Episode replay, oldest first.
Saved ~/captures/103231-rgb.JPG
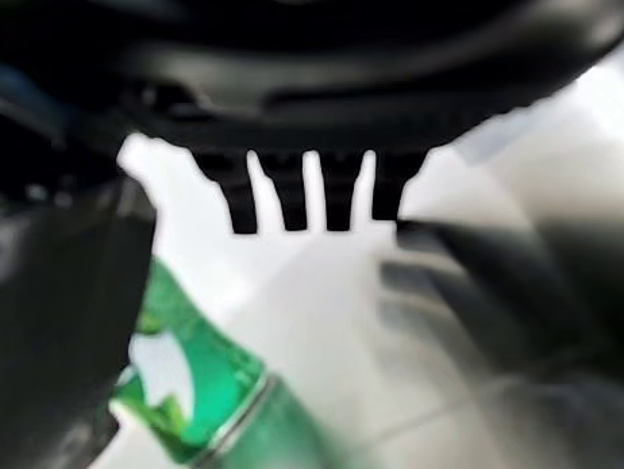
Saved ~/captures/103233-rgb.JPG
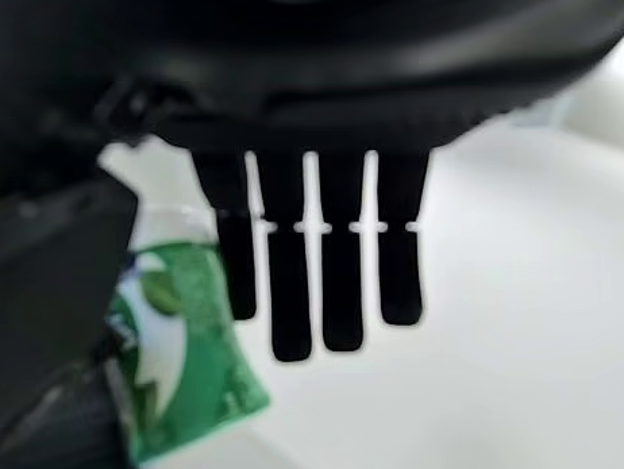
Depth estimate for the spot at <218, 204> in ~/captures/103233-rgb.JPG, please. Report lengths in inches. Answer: 4.6 inches
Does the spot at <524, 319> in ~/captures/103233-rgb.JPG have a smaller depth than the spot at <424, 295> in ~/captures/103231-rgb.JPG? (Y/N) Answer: N
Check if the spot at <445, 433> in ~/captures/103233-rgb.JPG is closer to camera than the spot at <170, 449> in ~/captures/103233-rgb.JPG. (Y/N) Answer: N
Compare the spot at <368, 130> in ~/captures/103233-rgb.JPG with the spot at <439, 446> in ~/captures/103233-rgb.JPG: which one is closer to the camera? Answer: the spot at <368, 130> in ~/captures/103233-rgb.JPG
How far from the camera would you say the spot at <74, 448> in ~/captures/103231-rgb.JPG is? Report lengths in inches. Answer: 3.3 inches
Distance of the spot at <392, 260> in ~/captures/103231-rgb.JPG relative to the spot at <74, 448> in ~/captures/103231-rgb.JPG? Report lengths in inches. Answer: 4.2 inches
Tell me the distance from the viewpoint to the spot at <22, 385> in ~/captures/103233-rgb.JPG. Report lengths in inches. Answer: 2.7 inches
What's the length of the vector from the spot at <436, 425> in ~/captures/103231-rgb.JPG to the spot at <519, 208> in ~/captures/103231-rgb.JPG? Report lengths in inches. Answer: 2.9 inches
